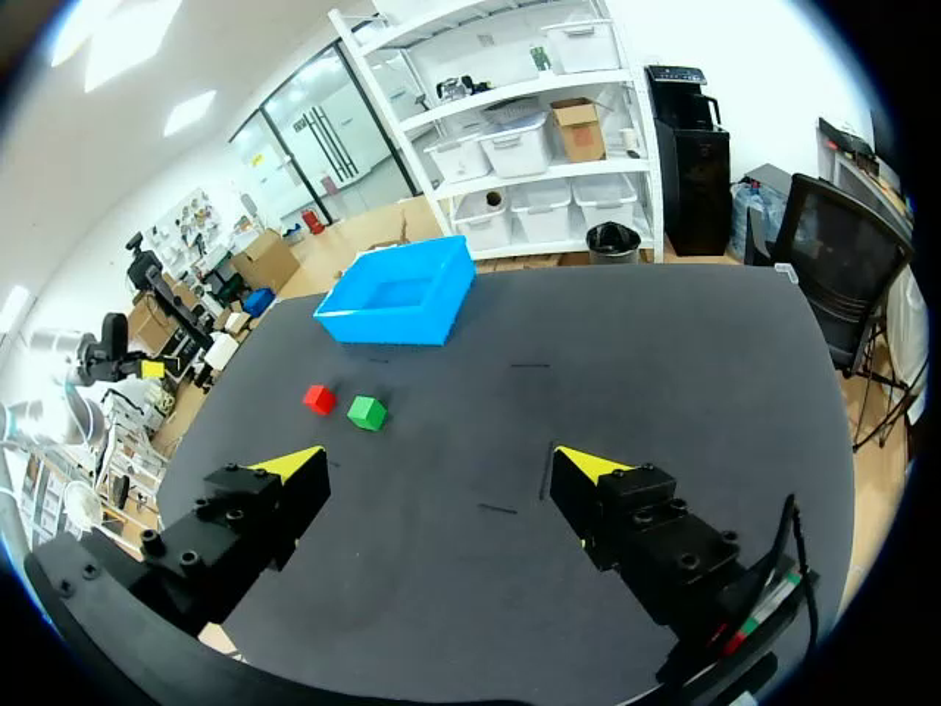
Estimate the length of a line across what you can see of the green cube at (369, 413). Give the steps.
Physical size ≈ 4.6 cm
Edge pixels: (350, 404), (385, 422)
Apparent size = sqrt((385 - 350)^2 + (422 - 404)^2) = 39 px
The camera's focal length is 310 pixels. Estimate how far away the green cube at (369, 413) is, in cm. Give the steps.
Distance from the camera = focal length * physical size / apparent size = 310 * 4.6 / 39 = 36.6 cm
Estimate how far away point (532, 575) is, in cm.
19.1
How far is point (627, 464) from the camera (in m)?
0.222
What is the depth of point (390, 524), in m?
0.268
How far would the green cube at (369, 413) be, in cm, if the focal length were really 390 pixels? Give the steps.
Distance from the camera = focal length * physical size / apparent size = 390 * 4.6 / 39 = 46.0 cm
